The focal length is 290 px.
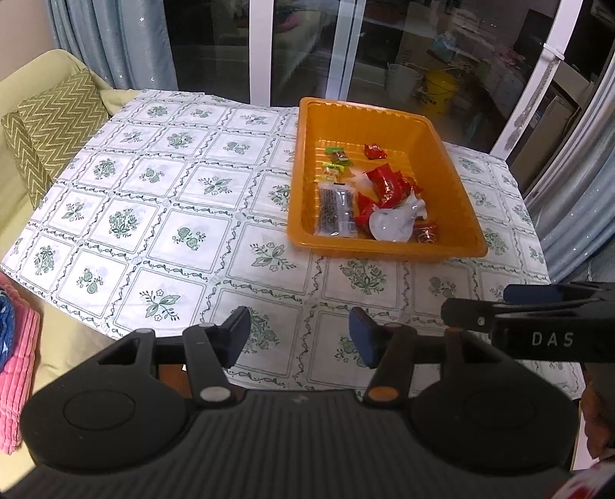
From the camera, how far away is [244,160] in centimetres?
41.0

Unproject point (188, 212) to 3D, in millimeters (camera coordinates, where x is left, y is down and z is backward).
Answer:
(141, -39, -345)

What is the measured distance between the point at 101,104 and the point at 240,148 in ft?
2.970

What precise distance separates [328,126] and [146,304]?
36.5 centimetres

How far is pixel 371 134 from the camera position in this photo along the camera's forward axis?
44.0cm

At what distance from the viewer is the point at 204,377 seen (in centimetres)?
6.6

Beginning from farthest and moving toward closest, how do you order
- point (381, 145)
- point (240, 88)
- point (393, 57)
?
1. point (393, 57)
2. point (240, 88)
3. point (381, 145)

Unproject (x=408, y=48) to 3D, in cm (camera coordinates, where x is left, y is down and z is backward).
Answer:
(-92.2, -165.3, -189.9)

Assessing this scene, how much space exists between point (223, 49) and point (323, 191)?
1307 mm

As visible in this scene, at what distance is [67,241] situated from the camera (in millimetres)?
300

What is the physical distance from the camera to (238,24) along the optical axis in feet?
3.492

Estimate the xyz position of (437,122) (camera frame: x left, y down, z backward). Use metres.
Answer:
(-1.124, -0.981, -2.005)

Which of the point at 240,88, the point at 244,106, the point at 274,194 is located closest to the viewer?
the point at 274,194

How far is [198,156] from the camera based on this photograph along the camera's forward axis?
1.334 ft

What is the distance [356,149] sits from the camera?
17.53 inches

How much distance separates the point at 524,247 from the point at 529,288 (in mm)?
252

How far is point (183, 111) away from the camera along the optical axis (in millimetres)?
483

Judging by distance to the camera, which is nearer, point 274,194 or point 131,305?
point 131,305

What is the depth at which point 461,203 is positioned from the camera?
0.312m

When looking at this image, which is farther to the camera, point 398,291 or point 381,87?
point 381,87

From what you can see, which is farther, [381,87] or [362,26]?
[381,87]

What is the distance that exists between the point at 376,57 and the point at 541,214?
1839mm

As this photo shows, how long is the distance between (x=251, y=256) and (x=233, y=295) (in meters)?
0.051
